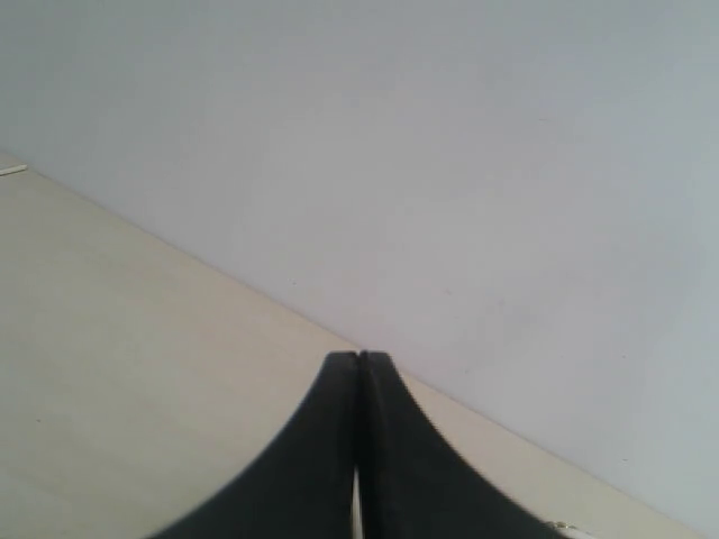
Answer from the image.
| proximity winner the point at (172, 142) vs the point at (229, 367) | the point at (229, 367) |
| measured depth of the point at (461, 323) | 65.8 centimetres |
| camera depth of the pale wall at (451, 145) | 58.2 centimetres |
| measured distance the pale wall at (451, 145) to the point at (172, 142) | 30.5 centimetres |
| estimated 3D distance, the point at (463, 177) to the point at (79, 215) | 42.7 centimetres |
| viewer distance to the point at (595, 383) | 66.7 centimetres |
